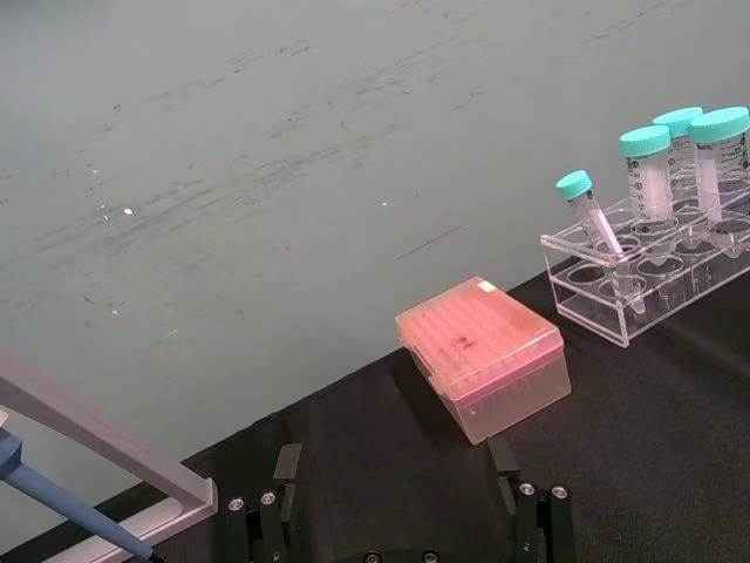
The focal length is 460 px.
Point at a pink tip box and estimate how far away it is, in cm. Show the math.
Pixel: (488, 354)
Edges: (430, 383), (546, 321)
Apparent size = √((546 - 430)² + (383 - 321)²) = 132 px
Actual size ≈ 8.6 cm
Distance from the camera = focal length × actual size / apparent size = 460 × 8.6 / 132 = 30.0 cm
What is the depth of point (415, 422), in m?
0.343
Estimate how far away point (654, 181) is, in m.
0.355
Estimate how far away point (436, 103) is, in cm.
67.1
